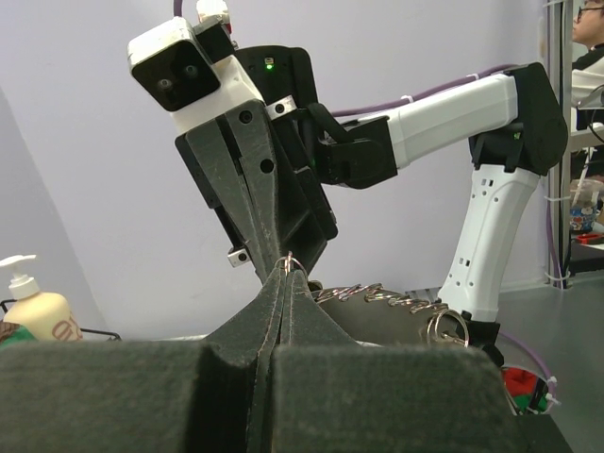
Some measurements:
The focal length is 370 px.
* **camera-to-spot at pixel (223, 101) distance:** 228 mm
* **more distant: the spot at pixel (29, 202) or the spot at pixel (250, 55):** the spot at pixel (29, 202)
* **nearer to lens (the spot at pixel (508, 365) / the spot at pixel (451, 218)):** the spot at pixel (508, 365)
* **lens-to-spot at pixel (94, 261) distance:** 872 mm
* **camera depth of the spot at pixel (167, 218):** 818 mm
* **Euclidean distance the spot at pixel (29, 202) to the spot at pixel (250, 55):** 730 mm
